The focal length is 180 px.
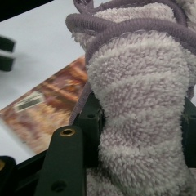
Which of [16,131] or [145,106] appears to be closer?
[145,106]

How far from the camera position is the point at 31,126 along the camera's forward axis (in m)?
0.238

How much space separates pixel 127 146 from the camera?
0.231 feet

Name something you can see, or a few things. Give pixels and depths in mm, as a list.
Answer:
- magazine (49, 106): 257 mm
- cloth (144, 82): 71 mm

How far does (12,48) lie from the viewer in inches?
13.13

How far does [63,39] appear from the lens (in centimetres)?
39.9

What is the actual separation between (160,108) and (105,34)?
0.130ft

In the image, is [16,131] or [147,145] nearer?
[147,145]

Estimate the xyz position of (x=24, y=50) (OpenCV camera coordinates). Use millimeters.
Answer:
(-147, -96, 382)

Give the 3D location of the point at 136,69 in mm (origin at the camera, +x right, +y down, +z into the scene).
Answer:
(16, -12, 73)

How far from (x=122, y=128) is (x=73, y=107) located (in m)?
0.181

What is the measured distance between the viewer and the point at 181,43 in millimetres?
76

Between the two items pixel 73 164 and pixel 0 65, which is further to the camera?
pixel 0 65

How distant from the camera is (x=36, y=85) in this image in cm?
30.3

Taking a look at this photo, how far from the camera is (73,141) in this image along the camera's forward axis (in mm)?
65

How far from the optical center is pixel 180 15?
9.0 cm

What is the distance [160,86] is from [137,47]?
1.9 cm
